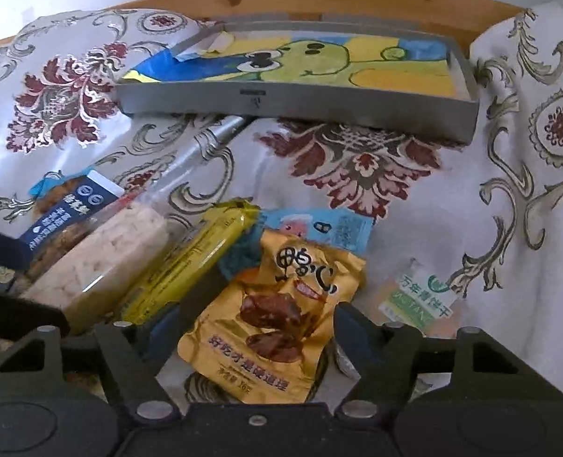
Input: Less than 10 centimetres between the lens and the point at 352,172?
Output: no
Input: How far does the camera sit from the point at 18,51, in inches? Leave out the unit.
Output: 13.2
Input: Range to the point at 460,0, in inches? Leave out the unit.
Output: 13.9
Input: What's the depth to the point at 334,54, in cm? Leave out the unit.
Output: 40.4
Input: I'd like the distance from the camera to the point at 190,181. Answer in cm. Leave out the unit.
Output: 25.4
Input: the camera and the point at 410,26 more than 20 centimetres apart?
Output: yes
